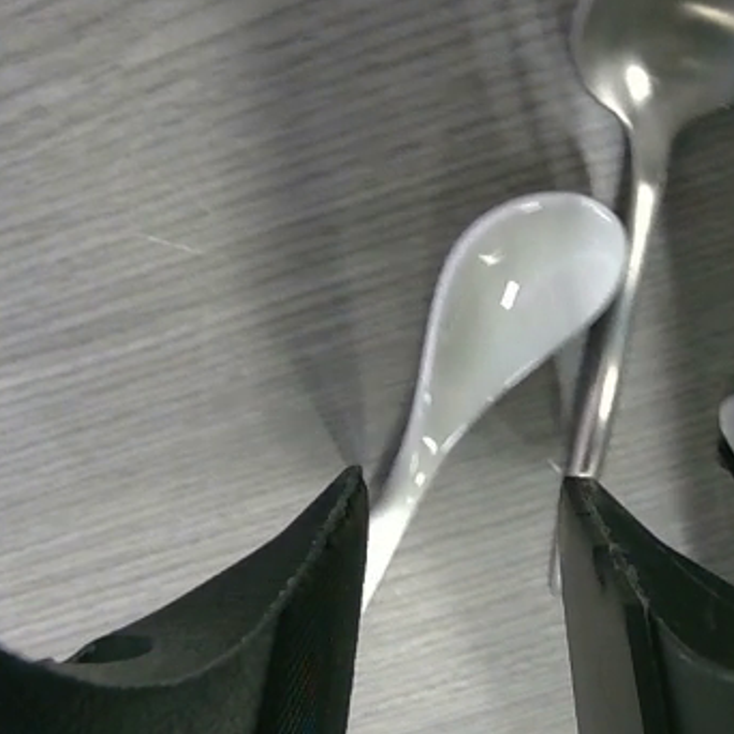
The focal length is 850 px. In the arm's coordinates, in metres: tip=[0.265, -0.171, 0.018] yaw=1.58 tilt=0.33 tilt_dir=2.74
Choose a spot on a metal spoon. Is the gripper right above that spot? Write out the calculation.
Metal spoon: pixel (690, 13)
Going straight down, the gripper lands at: (465, 461)
Error right in the picture ≈ 0.028 m
Error up in the picture ≈ 0.079 m
Picture right, in the arm's axes = (cos(yaw), sin(yaw)) = (cos(1.58), sin(1.58)) = (-0.009, 1.000)
Picture up, in the arm's axes = (-sin(yaw), cos(yaw)) = (-1.000, -0.009)
Move = error right * picture right + error up * picture up = 0.028 * (-0.009, 1.000) + 0.079 * (-1.000, -0.009) = (-0.079, 0.027) m
Target = tip + move = (0.265, -0.171) + (-0.079, 0.027) = (0.186, -0.144) m
Length of the move = sqrt((-0.079)^2 + 0.027^2) = 0.083 m
Lined up (within 0.02 m)? 0.083 >= 0.02, so no
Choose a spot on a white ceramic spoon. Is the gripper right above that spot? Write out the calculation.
White ceramic spoon: pixel (537, 269)
Going straight down, the gripper lands at: (465, 461)
Error right in the picture ≈ 0.010 m
Error up in the picture ≈ 0.042 m
Picture right, in the arm's axes = (cos(yaw), sin(yaw)) = (cos(1.58), sin(1.58)) = (-0.009, 1.000)
Picture up, in the arm's axes = (-sin(yaw), cos(yaw)) = (-1.000, -0.009)
Move = error right * picture right + error up * picture up = 0.010 * (-0.009, 1.000) + 0.042 * (-1.000, -0.009) = (-0.042, 0.010) m
Target = tip + move = (0.265, -0.171) + (-0.042, 0.010) = (0.223, -0.161) m
Length of the move = sqrt((-0.042)^2 + 0.010^2) = 0.043 m
Lined up (within 0.02 m)? 0.043 >= 0.02, so no
